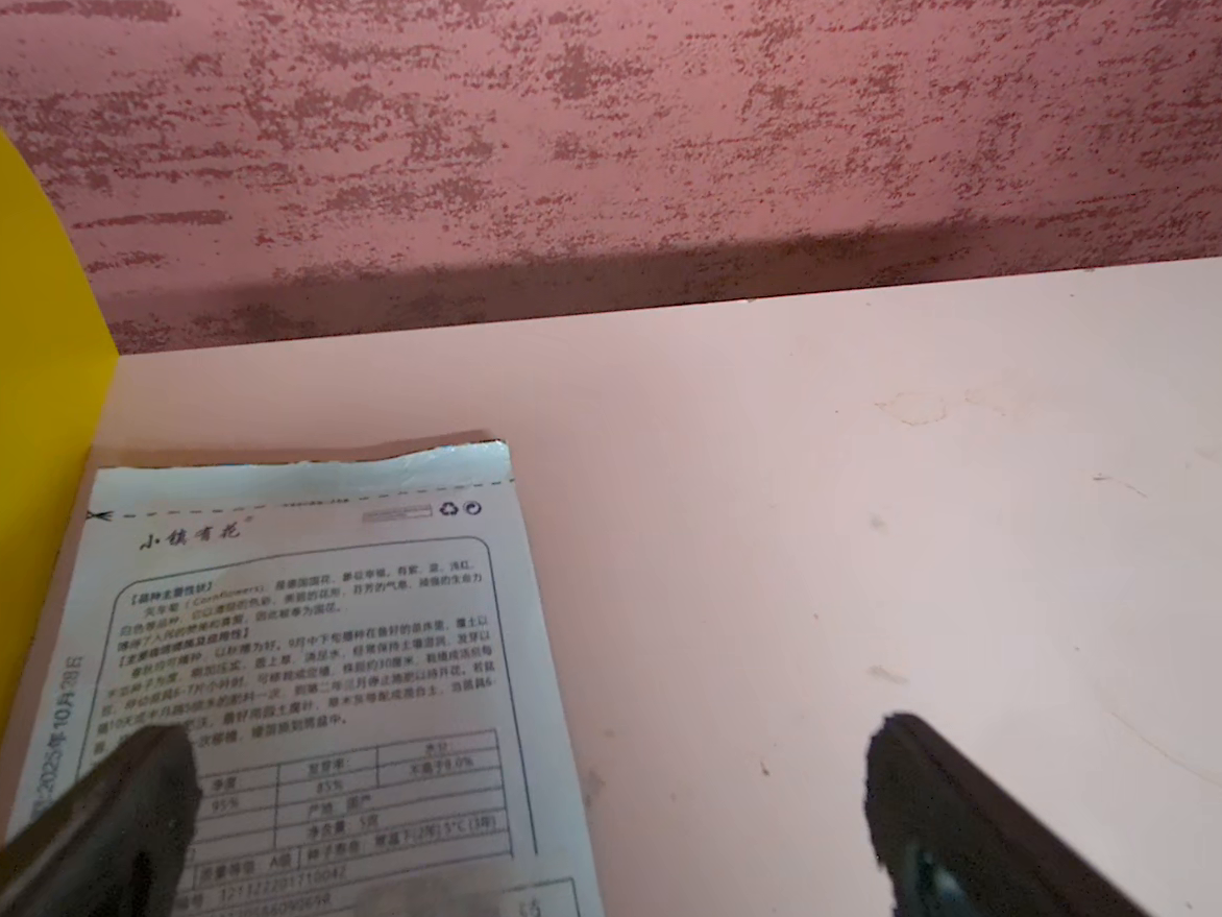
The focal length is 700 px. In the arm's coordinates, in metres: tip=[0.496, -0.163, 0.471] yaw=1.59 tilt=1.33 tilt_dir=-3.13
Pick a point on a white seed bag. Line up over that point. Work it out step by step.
White seed bag: at (313, 657)
Where the gripper would land: (515, 865)
Offset right in the picture ~ -0.043 m
Offset up in the picture ~ 0.034 m
Picture right, in the arm's axes = (cos(yaw), sin(yaw)) = (cos(1.59), sin(1.59)) = (-0.019, 1.000)
Picture up, in the arm's axes = (-sin(yaw), cos(yaw)) = (-1.000, -0.019)
Move = offset right * picture right + offset up * picture up = -0.043 * (-0.019, 1.000) + 0.034 * (-1.000, -0.019) = (-0.033, -0.044) m
Target = tip + move = (0.496, -0.163) + (-0.033, -0.044) = (0.463, -0.207) m
Distance to move = sqrt((-0.033)**2 + (-0.044)**2) = 0.055 m
Lined up before the move (within 0.02 m)? 0.055 >= 0.02, so no
